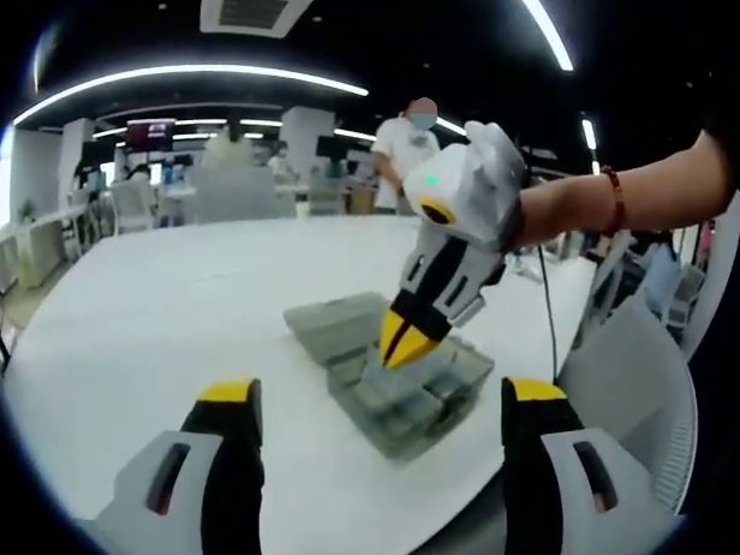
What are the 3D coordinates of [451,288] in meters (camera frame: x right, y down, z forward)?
(0.062, 0.009, 0.189)

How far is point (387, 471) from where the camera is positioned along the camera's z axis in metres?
0.181

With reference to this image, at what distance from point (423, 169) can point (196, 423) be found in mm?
179

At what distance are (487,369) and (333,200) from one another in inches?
124.83

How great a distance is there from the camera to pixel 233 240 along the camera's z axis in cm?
74.6

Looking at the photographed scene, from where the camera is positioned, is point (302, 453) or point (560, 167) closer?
point (302, 453)

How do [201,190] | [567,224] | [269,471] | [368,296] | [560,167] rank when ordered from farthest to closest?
[560,167] > [201,190] > [368,296] > [567,224] > [269,471]

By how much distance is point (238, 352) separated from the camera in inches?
11.84

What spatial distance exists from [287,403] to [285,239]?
65.2cm

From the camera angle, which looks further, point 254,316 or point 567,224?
point 254,316

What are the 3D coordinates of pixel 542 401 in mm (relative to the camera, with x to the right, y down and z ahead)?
(71, 53, 79)

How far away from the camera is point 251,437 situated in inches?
2.82

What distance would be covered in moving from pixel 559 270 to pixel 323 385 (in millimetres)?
1051

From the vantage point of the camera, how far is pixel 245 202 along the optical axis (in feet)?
3.679

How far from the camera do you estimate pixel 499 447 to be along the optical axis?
199 millimetres

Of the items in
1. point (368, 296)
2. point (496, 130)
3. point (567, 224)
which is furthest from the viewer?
point (368, 296)

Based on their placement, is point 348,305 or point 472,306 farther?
point 348,305

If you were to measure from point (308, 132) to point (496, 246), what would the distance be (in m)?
5.576

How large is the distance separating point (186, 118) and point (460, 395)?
20.829 ft

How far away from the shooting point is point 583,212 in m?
0.174

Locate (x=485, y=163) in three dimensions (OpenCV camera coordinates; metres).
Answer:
(0.068, -0.067, 0.130)

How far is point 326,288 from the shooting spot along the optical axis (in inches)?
20.13

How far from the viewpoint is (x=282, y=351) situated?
1.054 ft
